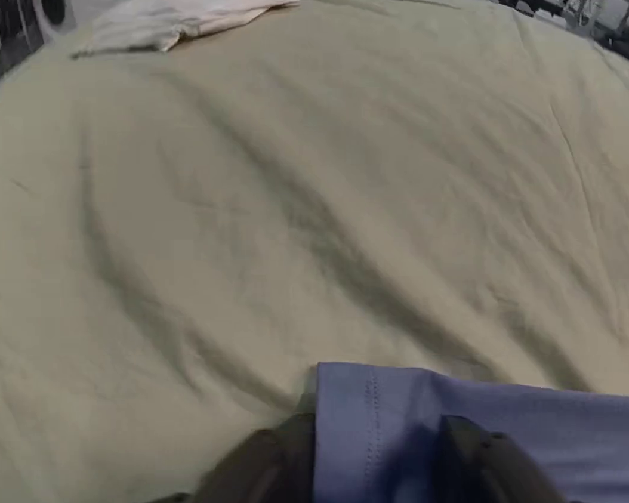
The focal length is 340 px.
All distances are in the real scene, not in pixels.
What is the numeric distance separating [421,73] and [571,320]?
0.225 meters

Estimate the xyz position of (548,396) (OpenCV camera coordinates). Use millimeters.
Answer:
(80, 51, 91)

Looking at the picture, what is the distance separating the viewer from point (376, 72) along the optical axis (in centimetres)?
24.4

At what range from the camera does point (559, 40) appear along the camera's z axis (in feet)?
1.315

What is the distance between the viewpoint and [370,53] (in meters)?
0.270

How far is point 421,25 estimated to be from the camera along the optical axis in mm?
339

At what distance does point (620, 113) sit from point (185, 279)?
0.435m

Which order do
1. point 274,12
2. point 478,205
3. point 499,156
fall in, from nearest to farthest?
point 478,205 → point 499,156 → point 274,12

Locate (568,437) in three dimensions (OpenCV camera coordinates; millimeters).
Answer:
(88, 67, 84)

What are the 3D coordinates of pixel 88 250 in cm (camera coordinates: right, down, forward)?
(-11.5, -0.3, 15.0)

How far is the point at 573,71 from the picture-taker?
306 mm

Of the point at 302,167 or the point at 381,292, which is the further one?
the point at 302,167

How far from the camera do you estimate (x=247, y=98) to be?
220 millimetres

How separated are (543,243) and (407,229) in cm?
7.1

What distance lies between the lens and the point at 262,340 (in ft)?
0.391

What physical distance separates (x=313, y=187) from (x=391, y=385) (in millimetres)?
100

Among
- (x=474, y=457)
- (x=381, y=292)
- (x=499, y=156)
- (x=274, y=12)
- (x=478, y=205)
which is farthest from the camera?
(x=274, y=12)

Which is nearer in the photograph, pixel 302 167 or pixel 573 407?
pixel 573 407

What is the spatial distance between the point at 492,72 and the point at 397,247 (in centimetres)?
24.7

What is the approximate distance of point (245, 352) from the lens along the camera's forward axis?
117 millimetres

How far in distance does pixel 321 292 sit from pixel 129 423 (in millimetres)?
90

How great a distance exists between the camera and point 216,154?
184mm

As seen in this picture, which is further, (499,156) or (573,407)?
(499,156)
